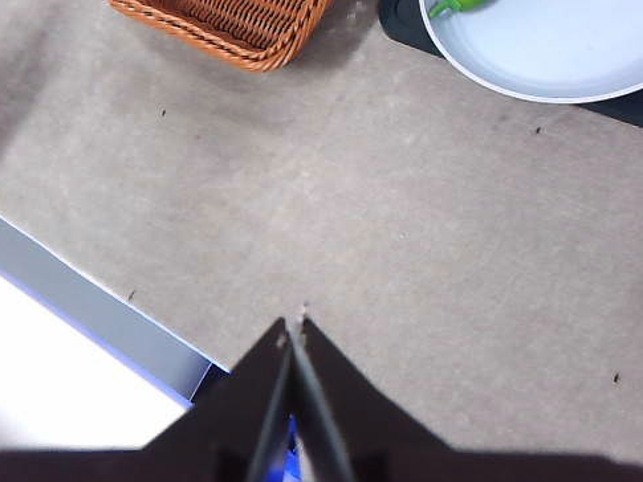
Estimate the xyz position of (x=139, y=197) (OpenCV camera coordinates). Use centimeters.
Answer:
(-15.2, -3.6, 49.2)

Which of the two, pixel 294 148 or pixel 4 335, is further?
pixel 4 335

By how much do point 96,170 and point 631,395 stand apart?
17.01 inches

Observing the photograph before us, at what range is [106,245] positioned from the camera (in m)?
0.492

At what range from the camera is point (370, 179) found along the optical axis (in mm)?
438

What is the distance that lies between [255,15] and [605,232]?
31.0 centimetres

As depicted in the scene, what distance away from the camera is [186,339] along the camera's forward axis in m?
0.454

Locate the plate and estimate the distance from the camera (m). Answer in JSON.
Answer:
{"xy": [601, 35], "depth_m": 0.404}

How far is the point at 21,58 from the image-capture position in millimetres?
563

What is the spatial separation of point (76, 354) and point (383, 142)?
30.8cm

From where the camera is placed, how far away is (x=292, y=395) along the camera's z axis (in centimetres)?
11.6

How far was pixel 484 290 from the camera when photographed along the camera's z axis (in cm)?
39.9

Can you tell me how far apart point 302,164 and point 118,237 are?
168 mm

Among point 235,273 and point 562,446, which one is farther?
point 235,273

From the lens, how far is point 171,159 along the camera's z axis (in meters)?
0.491

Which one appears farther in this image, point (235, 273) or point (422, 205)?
point (235, 273)

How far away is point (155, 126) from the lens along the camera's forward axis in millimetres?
502

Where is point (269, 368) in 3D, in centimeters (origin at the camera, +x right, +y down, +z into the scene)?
(-0.9, 2.2, 10.4)
